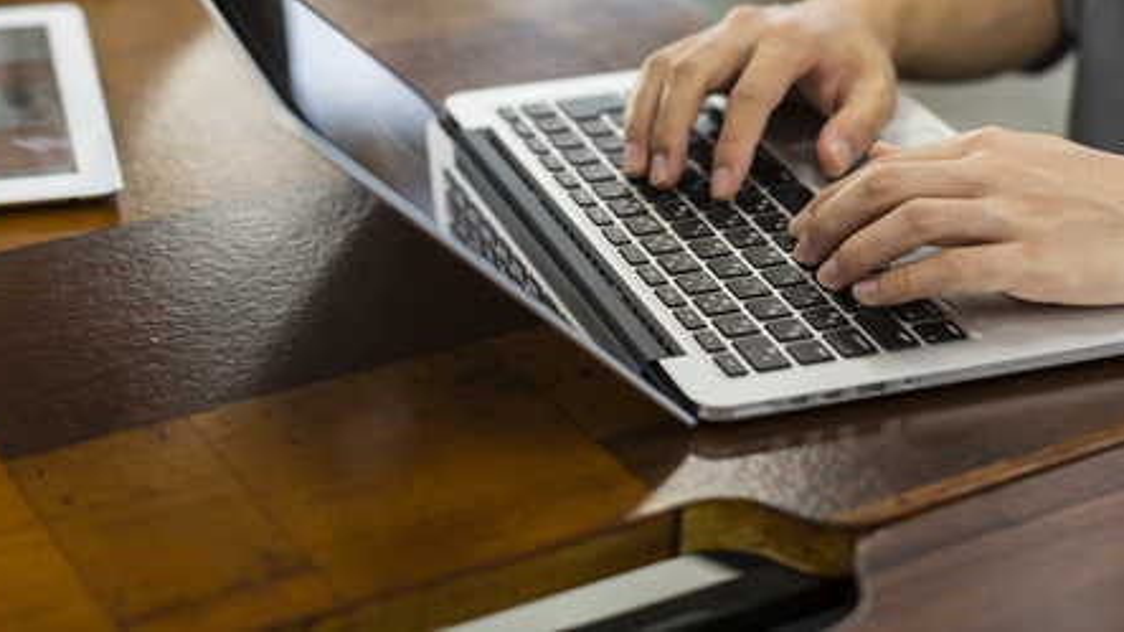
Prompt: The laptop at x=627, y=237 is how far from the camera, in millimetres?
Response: 933 millimetres

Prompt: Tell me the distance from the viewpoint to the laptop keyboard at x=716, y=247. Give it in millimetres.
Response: 927 millimetres

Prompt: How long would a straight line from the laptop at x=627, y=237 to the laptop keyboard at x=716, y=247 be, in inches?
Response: 1.4 inches

